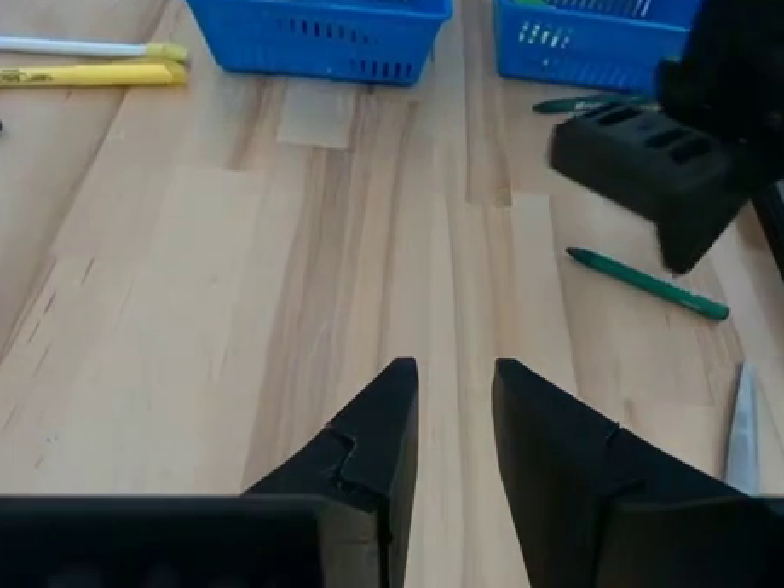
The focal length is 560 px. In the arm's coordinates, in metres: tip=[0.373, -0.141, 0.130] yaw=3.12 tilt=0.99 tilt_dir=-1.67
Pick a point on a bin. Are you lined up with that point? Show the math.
Bin: at (600, 28)
Where the gripper would land, going straight down: (390, 528)
Error right in the image ≈ 0.114 m
Error up in the image ≈ 0.274 m
Image right, in the arm's axes = (cos(yaw), sin(yaw)) = (cos(3.12), sin(3.12)) = (-1.000, 0.022)
Image up, in the arm's axes = (-sin(yaw), cos(yaw)) = (-0.022, -1.000)
Move = error right × image right + error up × image up = 0.114 × (-1.000, 0.022) + 0.274 × (-0.022, -1.000) = (-0.120, -0.271) m
New position = tip + move = (0.373, -0.141) + (-0.120, -0.271) = (0.253, -0.412) m
Distance to move = √((-0.120)² + (-0.271)²) = 0.296 m
Lined up (within 0.02 m)? 0.296 ≥ 0.02, so no
